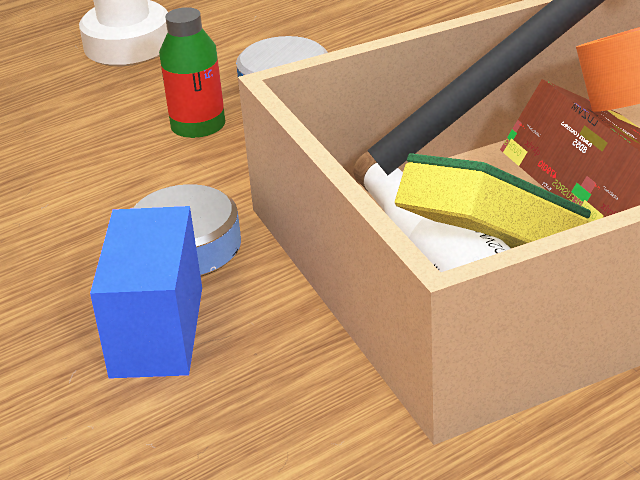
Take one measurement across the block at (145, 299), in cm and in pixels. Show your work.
Physical size ~ 12.0 cm
Edges: (142, 208), (149, 376)
Size in the image = sqrt((149 - 142)**2 + (376 - 208)**2) = 168 px
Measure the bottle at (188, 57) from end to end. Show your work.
Physical size ~ 11.2 cm
Edges: (181, 8), (200, 136)
Size in the image = sqrt((200 - 181)**2 + (136 - 8)**2) = 129 px
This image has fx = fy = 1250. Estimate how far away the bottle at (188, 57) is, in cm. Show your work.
Distance from the camera = focal length * physical size / size in the image = 1250 * 11.2 / 129 = 108.5 cm
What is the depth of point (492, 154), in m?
1.044
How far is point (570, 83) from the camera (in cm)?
106.0
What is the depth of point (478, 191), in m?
0.790
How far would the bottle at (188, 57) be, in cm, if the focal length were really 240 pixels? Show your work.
Distance from the camera = focal length * physical size / size in the image = 240 * 11.2 / 129 = 20.8 cm
